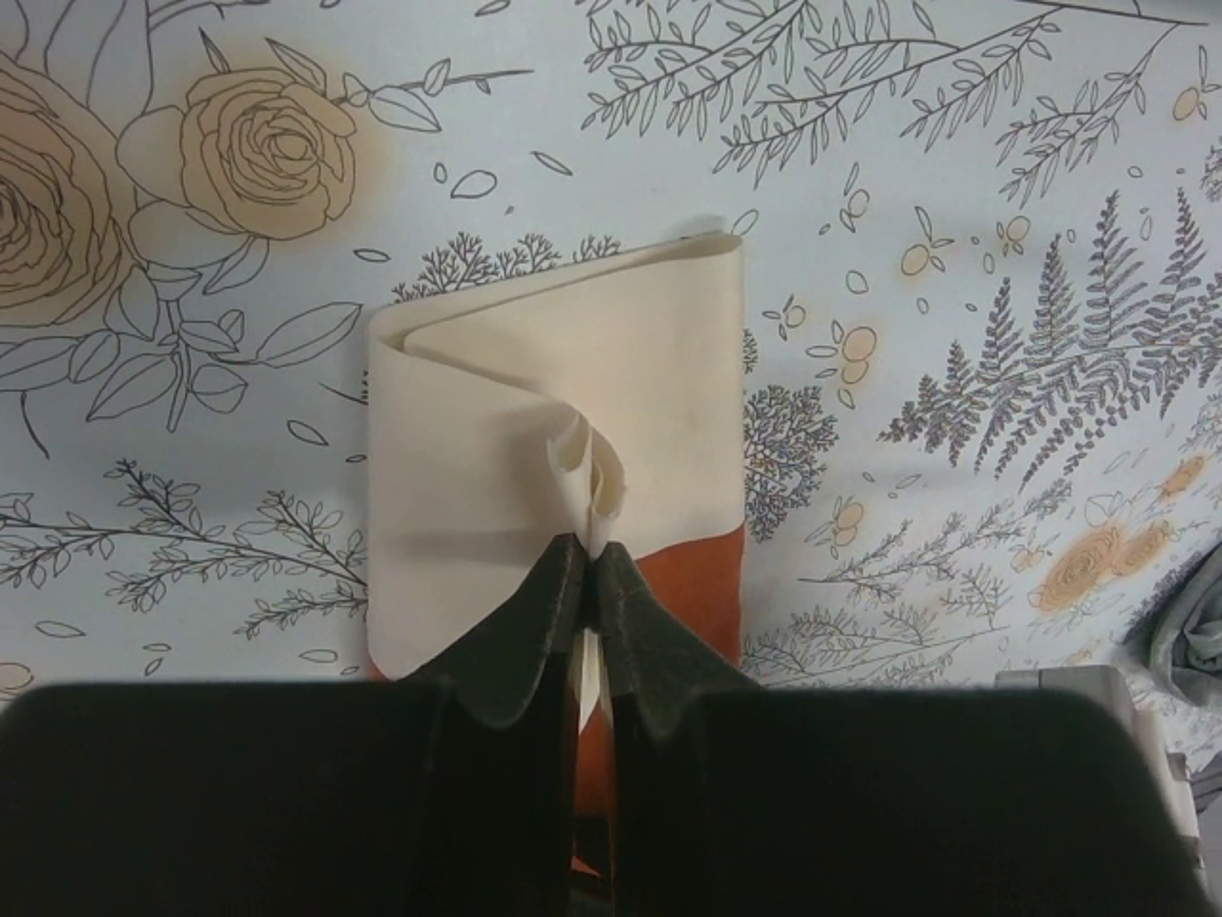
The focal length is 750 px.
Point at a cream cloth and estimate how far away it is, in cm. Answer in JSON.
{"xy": [566, 400], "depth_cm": 15.8}
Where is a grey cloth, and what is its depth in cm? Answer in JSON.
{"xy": [1186, 648], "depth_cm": 36.3}
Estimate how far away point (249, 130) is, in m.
0.116
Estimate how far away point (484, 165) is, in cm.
13.3
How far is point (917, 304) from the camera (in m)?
0.193
